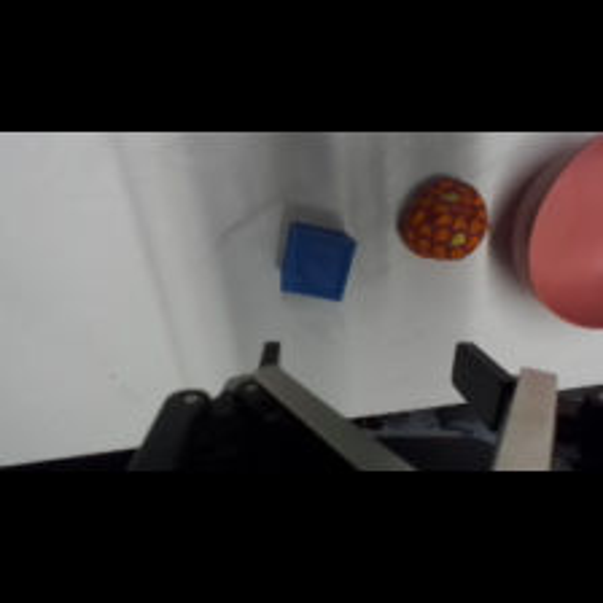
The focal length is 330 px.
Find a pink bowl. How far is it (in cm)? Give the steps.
Position in the image: (558, 235)
Endpoints: (558, 160), (558, 313)
Size in the image = 313 - 160 = 153 px
True size ~ 13.7 cm
Depth = focal length * true size / size in the image = 330 * 13.7 / 153 = 29.5 cm
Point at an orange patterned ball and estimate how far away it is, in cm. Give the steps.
Position in the image: (448, 219)
Endpoints: (428, 256), (465, 184)
Size in the image = sqrt((465 - 428)**2 + (256 - 184)**2) = 81 px
True size ~ 6.8 cm
Depth = focal length * true size / size in the image = 330 * 6.8 / 81 = 27.7 cm
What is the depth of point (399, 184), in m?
0.310
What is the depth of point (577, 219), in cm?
32.2
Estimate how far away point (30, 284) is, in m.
0.330
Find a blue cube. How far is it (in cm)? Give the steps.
Position in the image: (316, 259)
Endpoints: (311, 294), (324, 231)
Size in the image = sqrt((324 - 311)**2 + (294 - 231)**2) = 64 px
True size ~ 5.6 cm
Depth = focal length * true size / size in the image = 330 * 5.6 / 64 = 28.9 cm
